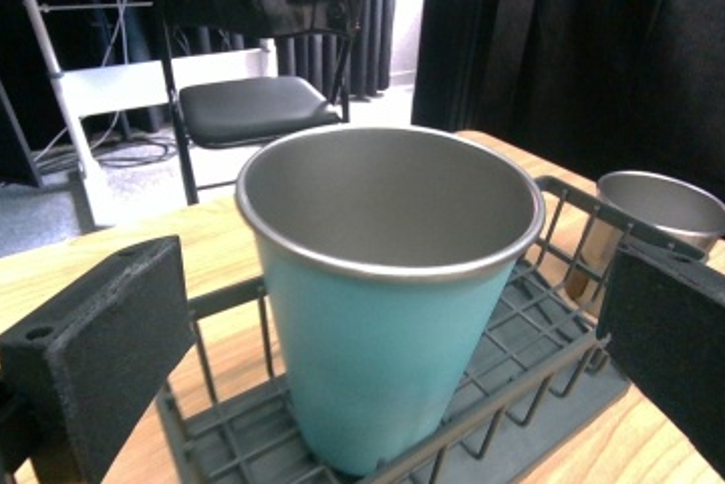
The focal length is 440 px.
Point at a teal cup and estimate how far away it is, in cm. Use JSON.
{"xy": [383, 303], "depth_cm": 10.0}
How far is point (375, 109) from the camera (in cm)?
226.2
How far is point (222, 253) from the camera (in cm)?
35.4
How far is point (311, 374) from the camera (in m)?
0.134
